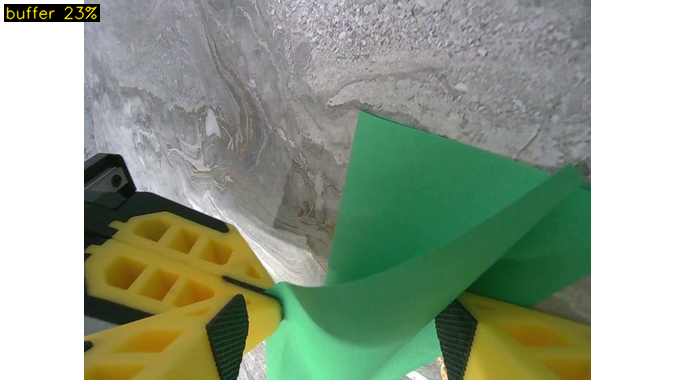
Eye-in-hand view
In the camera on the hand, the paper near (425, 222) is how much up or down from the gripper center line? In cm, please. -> Up 2.3 centimeters.
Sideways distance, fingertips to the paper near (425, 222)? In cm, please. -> Right 2.5 centimeters.
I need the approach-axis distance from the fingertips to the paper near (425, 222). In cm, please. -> 1.1 centimeters.
